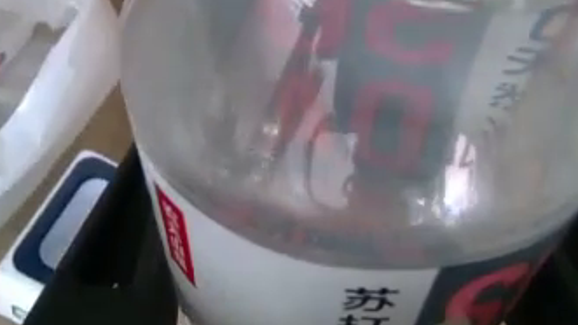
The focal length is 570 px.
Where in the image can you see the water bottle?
[399,142]

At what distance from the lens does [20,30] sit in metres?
0.478

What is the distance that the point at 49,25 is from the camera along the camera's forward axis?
489mm

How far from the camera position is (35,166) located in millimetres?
415

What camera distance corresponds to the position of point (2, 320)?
1.250ft

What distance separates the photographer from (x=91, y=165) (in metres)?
0.410

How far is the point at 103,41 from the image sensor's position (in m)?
0.459

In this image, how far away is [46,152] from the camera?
42.0 cm
